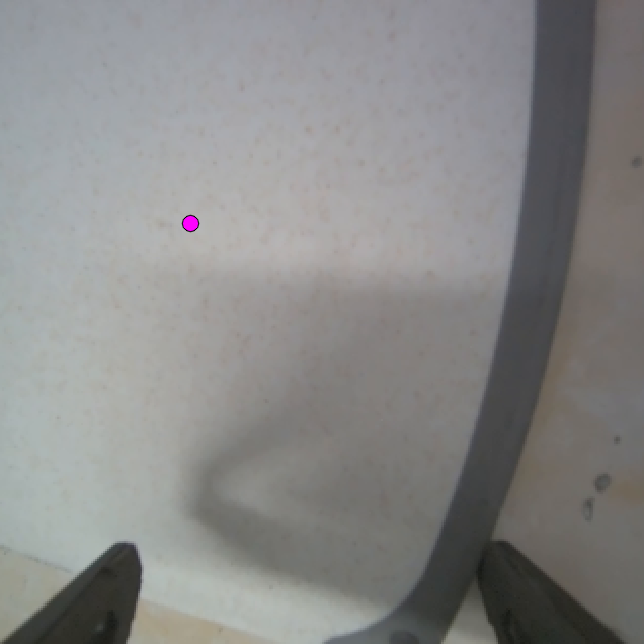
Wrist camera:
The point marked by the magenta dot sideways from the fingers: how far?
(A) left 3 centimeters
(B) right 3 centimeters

(A)

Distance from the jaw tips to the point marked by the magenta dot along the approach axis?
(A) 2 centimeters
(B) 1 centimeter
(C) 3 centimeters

(C)

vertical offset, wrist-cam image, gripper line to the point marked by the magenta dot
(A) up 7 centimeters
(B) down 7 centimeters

(A)

